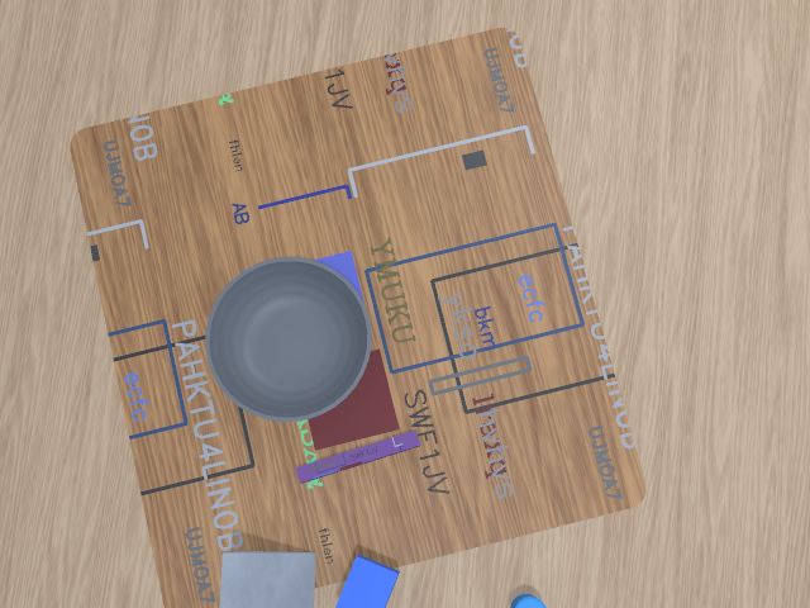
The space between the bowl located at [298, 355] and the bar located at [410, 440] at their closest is 0.033 meters.
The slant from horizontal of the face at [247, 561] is 61 deg.
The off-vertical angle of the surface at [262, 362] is 89 deg.
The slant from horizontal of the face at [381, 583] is 0 deg.
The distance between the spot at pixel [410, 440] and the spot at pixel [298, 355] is 0.103 meters.
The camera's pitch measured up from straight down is 11 deg.
